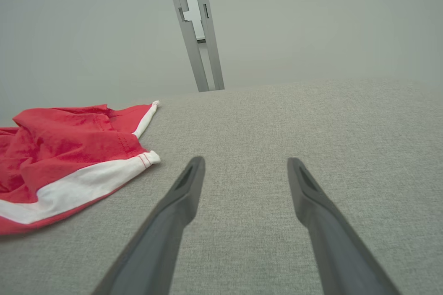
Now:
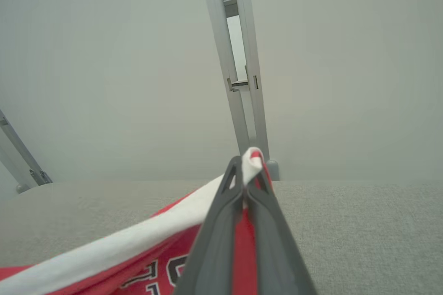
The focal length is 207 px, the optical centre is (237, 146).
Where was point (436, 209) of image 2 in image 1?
[333, 84]
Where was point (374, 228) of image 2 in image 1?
[289, 95]
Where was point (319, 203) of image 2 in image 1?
[255, 89]
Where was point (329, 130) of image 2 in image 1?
[272, 58]
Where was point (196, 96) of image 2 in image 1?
[150, 28]
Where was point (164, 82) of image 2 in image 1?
[116, 14]
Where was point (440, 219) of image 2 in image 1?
[334, 87]
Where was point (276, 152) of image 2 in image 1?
[229, 83]
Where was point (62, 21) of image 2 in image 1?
out of view
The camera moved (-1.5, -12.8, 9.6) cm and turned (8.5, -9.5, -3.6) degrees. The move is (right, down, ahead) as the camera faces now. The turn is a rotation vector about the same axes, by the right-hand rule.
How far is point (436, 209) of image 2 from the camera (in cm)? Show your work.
Same point in image 1: (333, 84)
Lens distortion: too large to triangulate
Depth ~ 25.9 cm
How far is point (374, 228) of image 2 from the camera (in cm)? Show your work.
Same point in image 1: (289, 95)
Lens distortion: small
With the camera's turn undone = (289, 95) rotated by (-8.5, 9.5, 3.6) degrees = (328, 129)
Shift in y = 129 - 228 = -99 px
Pixels from centre = 129 - 146 = -17 px
Depth = (focal length * move down - pixels from centre * move ahead) / shift = (207 * (-12.8) - (-17) * 9.6) / (-99) = (-2649.6 - (-163.2)) / (-99) = -2486.4 / (-99) = 25.1 cm
